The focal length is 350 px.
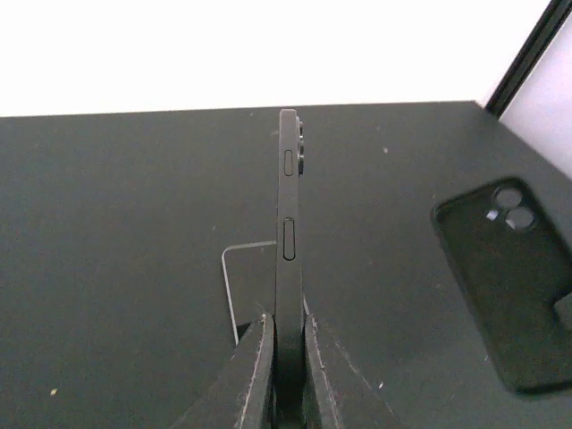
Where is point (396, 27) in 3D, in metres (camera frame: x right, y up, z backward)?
(0.177, 0.308, -0.565)

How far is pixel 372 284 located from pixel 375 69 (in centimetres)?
40.9

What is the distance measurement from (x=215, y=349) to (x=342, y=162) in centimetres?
32.4

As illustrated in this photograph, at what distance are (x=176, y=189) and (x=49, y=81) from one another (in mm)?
235

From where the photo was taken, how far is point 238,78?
21.40 inches

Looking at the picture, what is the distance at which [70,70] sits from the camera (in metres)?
0.461

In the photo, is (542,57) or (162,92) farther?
(542,57)

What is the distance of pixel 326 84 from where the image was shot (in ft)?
1.973

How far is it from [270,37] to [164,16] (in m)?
0.148

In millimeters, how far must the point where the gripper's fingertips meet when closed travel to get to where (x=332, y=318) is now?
259

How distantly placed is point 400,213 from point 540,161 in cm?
34.7

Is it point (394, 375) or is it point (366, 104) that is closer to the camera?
point (394, 375)

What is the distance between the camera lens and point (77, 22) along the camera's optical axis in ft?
1.399

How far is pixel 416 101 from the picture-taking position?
693mm

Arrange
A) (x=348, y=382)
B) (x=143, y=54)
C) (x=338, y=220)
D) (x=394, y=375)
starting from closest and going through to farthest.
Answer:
(x=348, y=382), (x=394, y=375), (x=338, y=220), (x=143, y=54)

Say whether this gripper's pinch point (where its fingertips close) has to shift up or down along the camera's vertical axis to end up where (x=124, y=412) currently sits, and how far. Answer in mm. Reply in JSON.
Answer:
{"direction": "down", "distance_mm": 115}

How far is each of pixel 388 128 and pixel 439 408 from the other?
17.54 inches

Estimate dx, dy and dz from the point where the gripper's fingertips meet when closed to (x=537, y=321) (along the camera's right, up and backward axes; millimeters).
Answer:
(165, -36, -133)

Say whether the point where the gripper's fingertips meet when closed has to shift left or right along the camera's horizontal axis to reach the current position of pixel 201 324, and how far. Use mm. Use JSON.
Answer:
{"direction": "left", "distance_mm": 78}

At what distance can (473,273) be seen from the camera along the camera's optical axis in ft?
0.865

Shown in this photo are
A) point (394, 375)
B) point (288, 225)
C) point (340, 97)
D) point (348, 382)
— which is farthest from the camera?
point (340, 97)

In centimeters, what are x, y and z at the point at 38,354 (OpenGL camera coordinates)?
(-20.0, -11.1, -28.0)

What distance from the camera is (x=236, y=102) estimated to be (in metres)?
0.573

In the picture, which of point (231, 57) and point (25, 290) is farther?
point (231, 57)

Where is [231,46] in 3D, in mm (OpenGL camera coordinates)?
(-81, 247, -506)

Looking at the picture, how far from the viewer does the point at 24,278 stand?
12.68 inches

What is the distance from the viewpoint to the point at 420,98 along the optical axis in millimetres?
692
